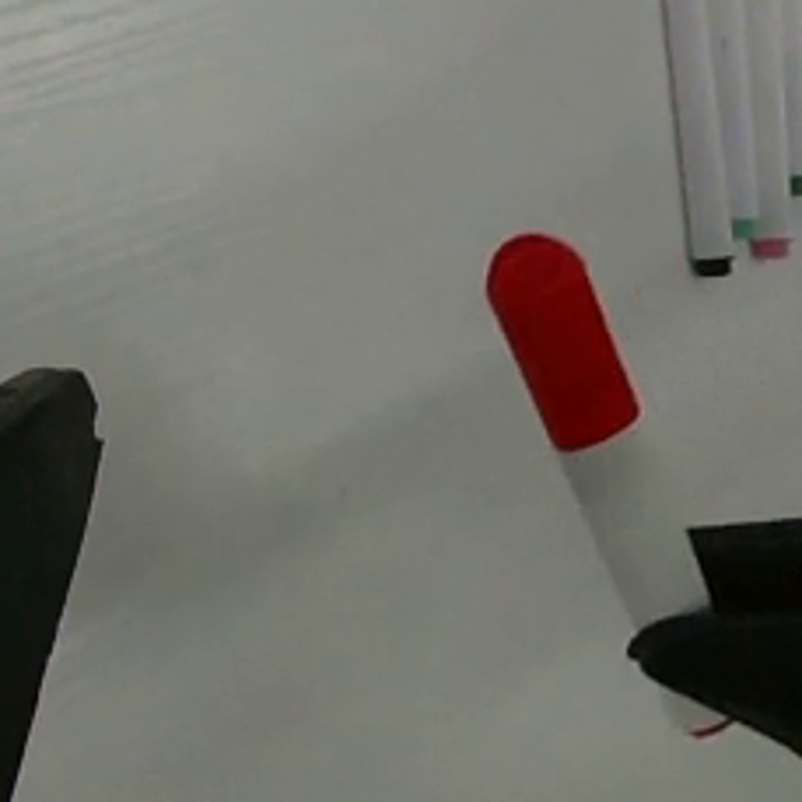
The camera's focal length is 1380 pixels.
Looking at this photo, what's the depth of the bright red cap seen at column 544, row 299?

0.17 m

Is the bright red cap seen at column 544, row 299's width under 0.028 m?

yes

